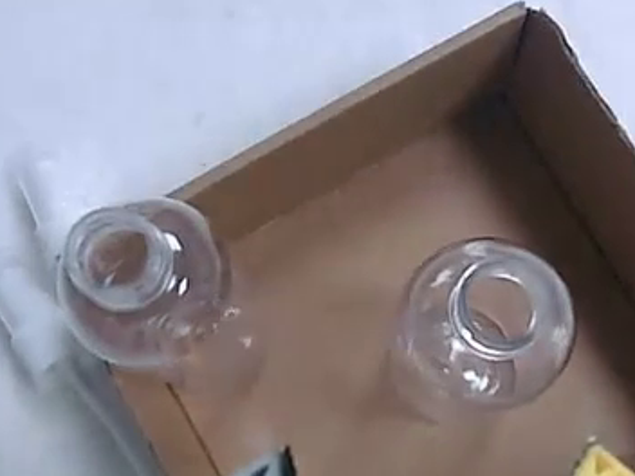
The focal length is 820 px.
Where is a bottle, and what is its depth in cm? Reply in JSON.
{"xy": [484, 339], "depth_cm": 16.1}
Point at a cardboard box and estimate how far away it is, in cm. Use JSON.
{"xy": [487, 139], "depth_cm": 27.0}
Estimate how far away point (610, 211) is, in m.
0.25
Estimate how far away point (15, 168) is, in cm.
27.7
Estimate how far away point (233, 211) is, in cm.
24.5
